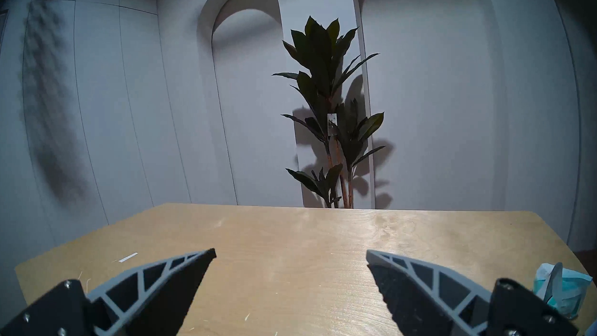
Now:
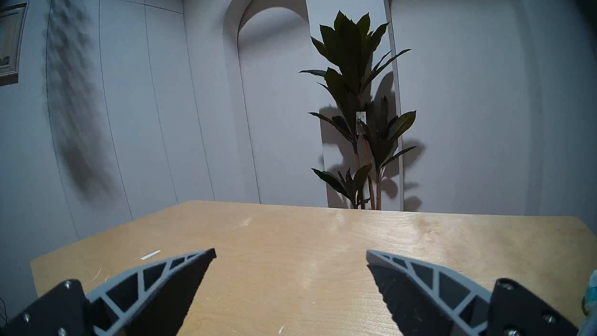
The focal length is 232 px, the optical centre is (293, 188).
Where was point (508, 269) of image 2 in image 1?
[453, 260]
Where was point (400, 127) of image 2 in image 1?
[369, 128]
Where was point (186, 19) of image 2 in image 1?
[160, 21]
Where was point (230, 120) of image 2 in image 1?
[204, 121]
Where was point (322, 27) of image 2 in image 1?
[293, 32]
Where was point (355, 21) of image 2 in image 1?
[325, 27]
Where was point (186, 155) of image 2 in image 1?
[161, 157]
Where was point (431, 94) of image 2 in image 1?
[399, 95]
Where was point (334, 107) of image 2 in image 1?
[307, 108]
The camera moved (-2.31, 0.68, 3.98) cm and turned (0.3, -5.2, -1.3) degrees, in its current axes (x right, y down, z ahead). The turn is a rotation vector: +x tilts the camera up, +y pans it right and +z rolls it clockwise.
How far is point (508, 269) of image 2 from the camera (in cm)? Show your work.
In image 1: (453, 260)
Lens distortion: too large to triangulate
Estimated depth ≈ 26.5 cm
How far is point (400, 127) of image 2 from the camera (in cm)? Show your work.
In image 1: (369, 128)
Lens distortion: small
Without the rotation = (369, 128) rotated by (-0.3, 5.2, 1.3) degrees = (394, 129)
Shift in x = 394 - 400 = -6 px, too small to triangulate
Estimated depth ≈ 126.6 cm
